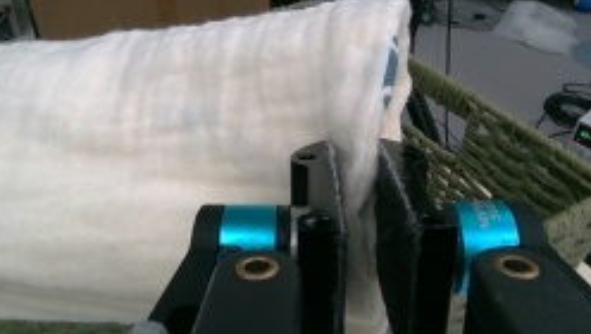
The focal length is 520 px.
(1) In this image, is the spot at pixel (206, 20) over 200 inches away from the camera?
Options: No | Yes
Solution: No
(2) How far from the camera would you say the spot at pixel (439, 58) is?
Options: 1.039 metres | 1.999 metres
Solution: 1.999 metres
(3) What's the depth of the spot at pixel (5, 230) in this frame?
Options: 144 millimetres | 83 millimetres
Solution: 144 millimetres
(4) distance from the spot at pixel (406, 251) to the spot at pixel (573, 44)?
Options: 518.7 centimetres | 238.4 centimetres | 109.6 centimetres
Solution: 238.4 centimetres
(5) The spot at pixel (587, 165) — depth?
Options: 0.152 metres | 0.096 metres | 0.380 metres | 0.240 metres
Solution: 0.240 metres
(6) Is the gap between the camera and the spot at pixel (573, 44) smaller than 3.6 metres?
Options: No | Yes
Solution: Yes
